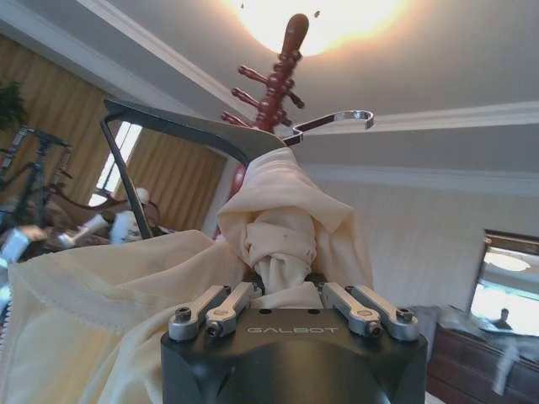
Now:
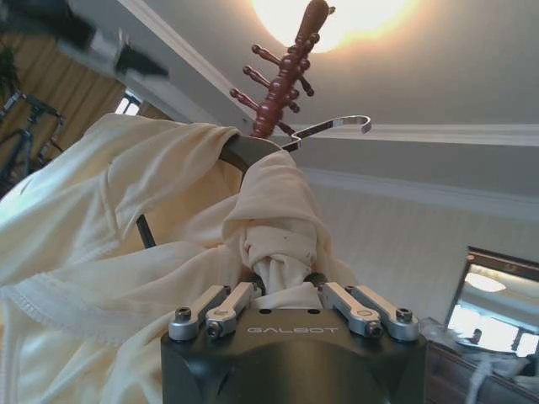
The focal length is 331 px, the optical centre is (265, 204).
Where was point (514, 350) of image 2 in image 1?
out of view
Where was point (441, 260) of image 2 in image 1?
[458, 245]
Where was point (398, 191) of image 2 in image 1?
[408, 179]
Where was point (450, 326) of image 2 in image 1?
[473, 312]
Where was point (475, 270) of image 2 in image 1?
[495, 251]
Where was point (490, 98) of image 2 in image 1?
[491, 80]
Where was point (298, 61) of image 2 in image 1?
[283, 80]
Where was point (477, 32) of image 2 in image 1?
[469, 16]
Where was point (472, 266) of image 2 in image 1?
[491, 248]
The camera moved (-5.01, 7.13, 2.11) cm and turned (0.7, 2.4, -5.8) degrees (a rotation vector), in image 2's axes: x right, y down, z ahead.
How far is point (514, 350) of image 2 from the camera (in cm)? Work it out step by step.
Same point in image 1: out of view, so can't triangulate
Estimated depth ~ 272.0 cm
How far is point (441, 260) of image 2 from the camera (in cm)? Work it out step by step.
Same point in image 1: (458, 245)
Lens distortion: small
Without the rotation = (458, 245) rotated by (-0.7, -2.4, 5.8) degrees = (435, 266)
Shift in x = 435 - 441 = -6 px, too small to triangulate
Estimated depth ~ 340.8 cm
